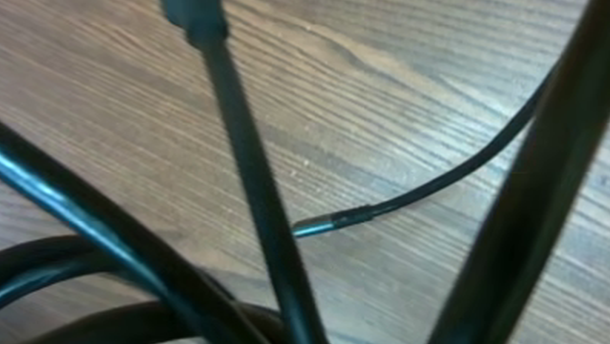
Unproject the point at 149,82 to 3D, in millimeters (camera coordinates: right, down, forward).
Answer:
(-107, -62, 366)

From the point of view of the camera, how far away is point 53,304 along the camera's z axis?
0.382m

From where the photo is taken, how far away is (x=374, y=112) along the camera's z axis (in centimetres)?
31.8

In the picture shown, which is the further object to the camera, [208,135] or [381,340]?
[208,135]

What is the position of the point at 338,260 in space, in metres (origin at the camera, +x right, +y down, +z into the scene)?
(0.022, 0.057, 0.319)

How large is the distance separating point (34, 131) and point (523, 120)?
1.130 feet

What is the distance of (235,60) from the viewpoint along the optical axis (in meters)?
0.348

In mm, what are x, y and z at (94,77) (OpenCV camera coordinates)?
(-149, -67, 379)

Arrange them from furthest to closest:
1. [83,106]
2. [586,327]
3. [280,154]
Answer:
[83,106] > [280,154] > [586,327]

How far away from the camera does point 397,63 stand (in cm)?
31.6

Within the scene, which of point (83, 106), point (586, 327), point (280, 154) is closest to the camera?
point (586, 327)

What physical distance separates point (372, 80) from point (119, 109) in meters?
0.182

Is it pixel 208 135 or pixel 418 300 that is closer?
pixel 418 300

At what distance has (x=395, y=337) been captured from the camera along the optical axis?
305 millimetres

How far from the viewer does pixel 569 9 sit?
0.944 feet

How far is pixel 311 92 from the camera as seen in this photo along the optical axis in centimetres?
33.1

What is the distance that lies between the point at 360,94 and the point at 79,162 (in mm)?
210

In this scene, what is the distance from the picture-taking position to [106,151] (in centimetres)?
37.3

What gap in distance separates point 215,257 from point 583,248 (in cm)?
23.4

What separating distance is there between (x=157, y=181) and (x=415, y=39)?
20.0cm

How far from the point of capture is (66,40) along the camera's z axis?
388mm

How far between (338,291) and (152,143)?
16.5 cm

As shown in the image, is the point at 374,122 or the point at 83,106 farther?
the point at 83,106
